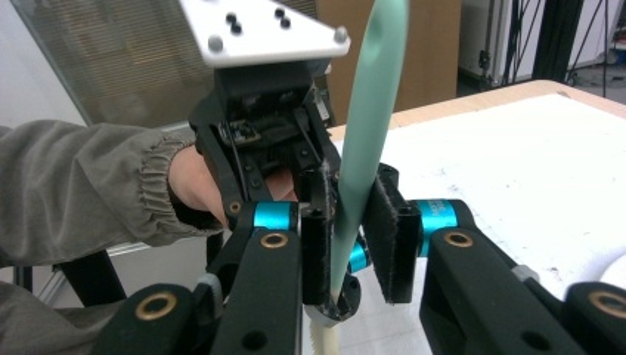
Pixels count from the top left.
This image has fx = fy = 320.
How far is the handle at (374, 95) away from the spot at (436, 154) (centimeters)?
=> 37.7
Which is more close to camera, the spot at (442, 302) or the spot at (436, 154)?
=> spot at (442, 302)
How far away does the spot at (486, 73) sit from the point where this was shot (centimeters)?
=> 194.5
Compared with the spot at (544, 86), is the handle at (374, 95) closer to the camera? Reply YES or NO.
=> YES.
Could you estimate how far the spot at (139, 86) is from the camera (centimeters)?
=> 240.9
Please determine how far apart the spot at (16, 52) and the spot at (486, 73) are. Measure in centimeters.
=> 296.3
